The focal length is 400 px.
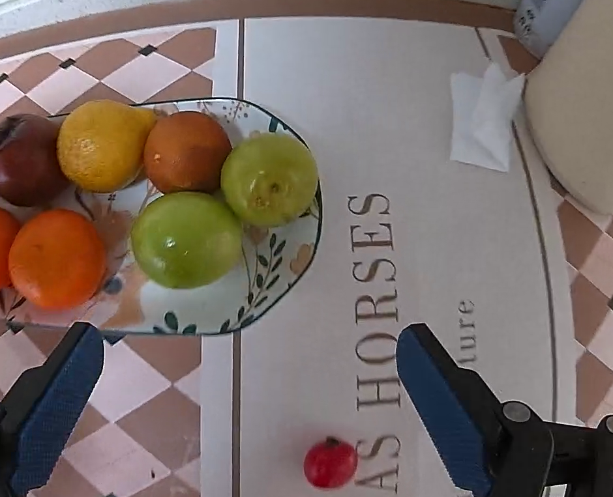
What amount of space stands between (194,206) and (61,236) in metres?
0.08

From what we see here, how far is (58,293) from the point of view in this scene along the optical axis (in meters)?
0.20

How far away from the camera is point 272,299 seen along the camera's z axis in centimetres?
22.2

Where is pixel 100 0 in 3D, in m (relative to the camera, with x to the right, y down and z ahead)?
(-0.190, -0.237, 0.292)

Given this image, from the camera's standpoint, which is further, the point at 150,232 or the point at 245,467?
the point at 245,467

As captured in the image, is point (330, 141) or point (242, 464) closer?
point (242, 464)

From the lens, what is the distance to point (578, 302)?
260mm

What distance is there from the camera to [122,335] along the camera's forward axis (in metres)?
0.24

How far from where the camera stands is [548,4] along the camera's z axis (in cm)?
26.4

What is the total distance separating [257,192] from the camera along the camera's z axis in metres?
0.20

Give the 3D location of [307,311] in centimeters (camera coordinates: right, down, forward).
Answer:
(0.1, 4.0, 25.1)

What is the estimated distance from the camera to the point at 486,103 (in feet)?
0.88

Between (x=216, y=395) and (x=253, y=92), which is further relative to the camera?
(x=253, y=92)

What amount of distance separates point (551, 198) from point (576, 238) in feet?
0.13

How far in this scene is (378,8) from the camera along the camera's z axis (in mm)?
323

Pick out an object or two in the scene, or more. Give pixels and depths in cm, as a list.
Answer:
- crumpled tissue [486,120]: 27.1 cm
- dark red fruit [23,159]: 20.3 cm
- desk [434,140]: 28.7 cm

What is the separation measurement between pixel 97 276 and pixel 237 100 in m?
0.15

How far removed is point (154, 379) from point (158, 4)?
33.0cm
